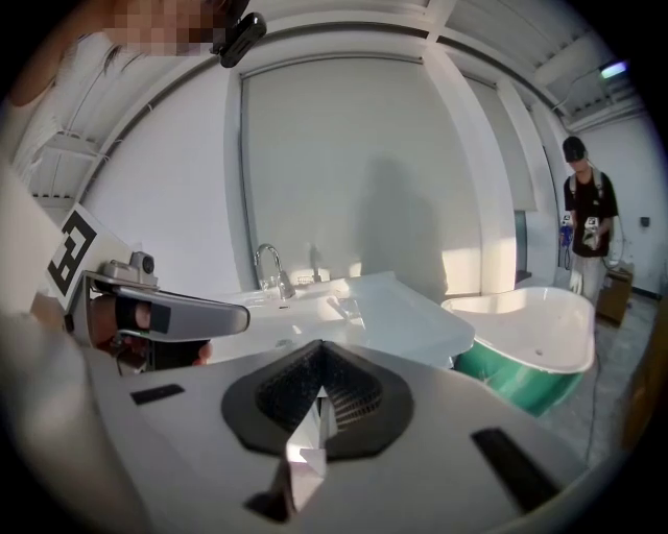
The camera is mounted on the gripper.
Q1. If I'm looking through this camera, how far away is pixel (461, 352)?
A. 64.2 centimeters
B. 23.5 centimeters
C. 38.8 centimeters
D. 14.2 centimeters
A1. B

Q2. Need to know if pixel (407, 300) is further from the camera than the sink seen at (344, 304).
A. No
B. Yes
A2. A

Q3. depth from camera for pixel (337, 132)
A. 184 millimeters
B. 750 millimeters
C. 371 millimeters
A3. B

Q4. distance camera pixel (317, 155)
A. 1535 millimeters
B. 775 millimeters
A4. B

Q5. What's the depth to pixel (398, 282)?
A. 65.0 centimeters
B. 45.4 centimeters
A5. A

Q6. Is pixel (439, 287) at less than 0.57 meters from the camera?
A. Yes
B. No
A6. B

